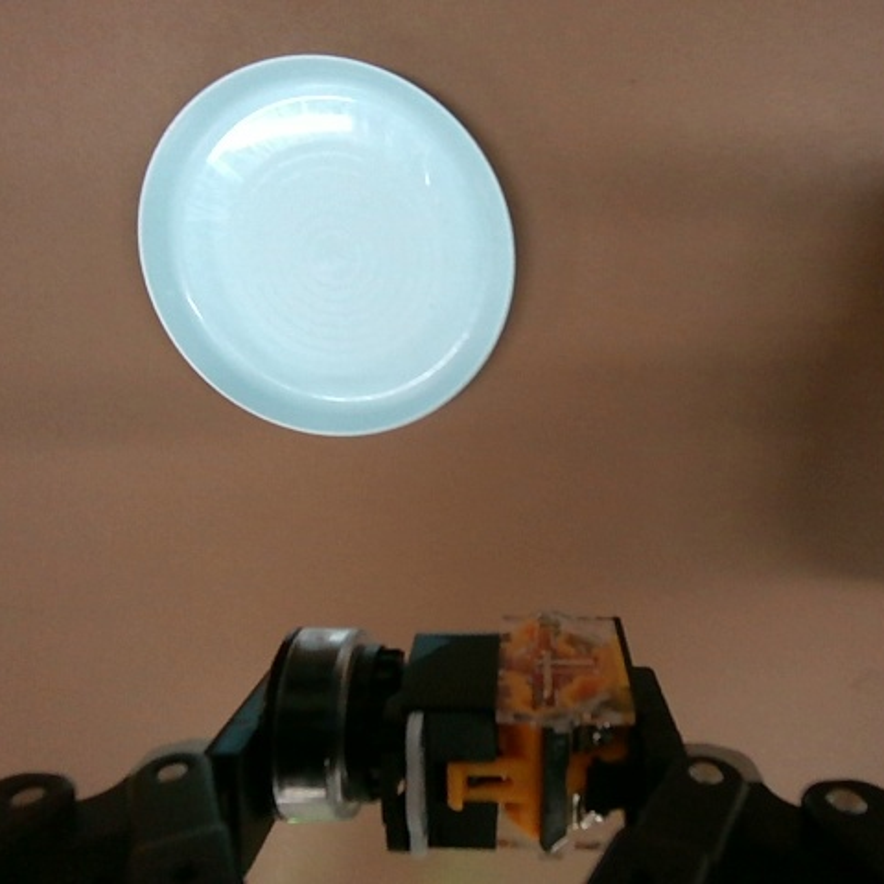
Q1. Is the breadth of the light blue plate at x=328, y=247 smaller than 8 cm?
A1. nope

